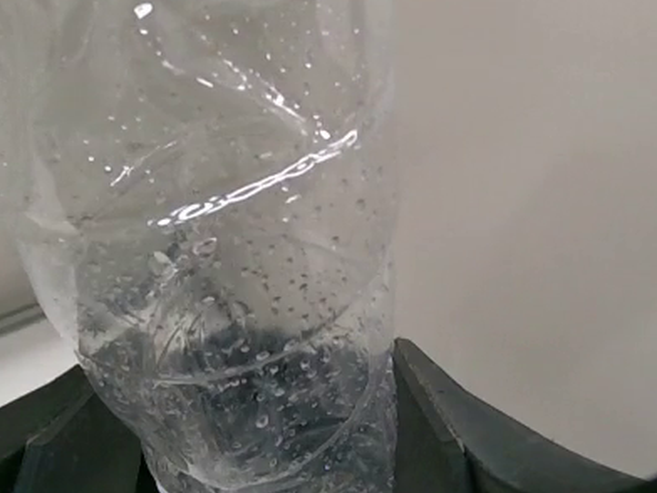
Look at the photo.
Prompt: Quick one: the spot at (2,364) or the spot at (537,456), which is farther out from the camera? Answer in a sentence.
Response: Seen from the camera, of the spot at (537,456) and the spot at (2,364) the further one is the spot at (2,364).

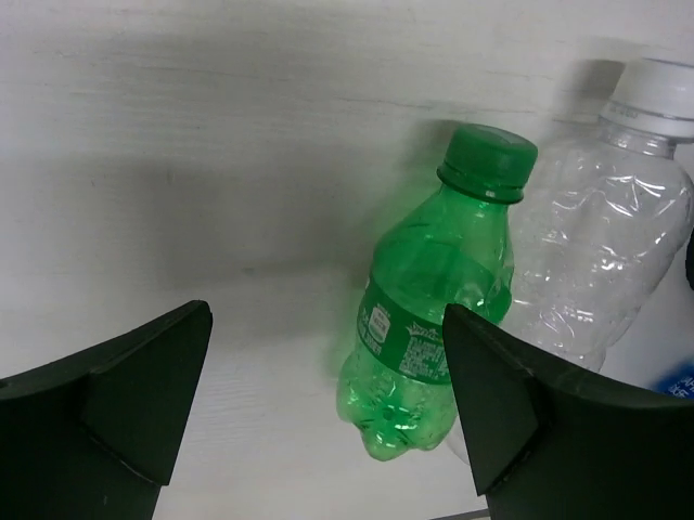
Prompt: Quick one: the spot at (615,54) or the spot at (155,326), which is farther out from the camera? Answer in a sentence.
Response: Seen from the camera, of the spot at (155,326) and the spot at (615,54) the further one is the spot at (615,54).

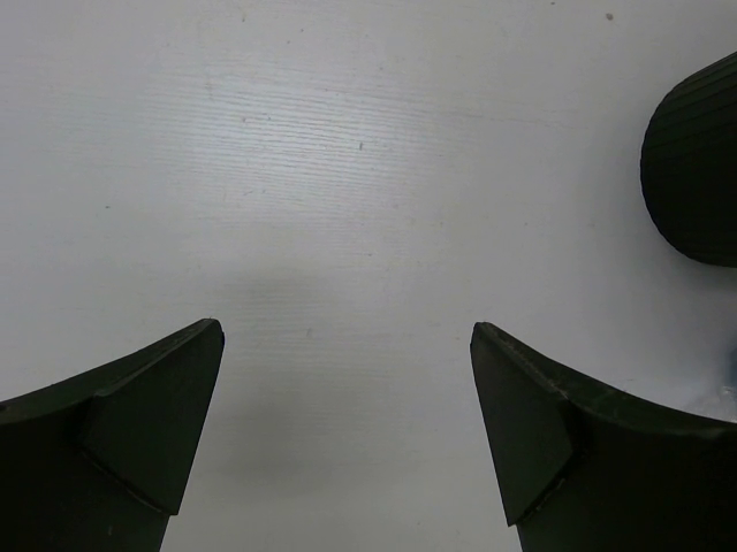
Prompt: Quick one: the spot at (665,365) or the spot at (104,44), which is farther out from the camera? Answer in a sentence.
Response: Seen from the camera, of the spot at (104,44) and the spot at (665,365) the further one is the spot at (665,365).

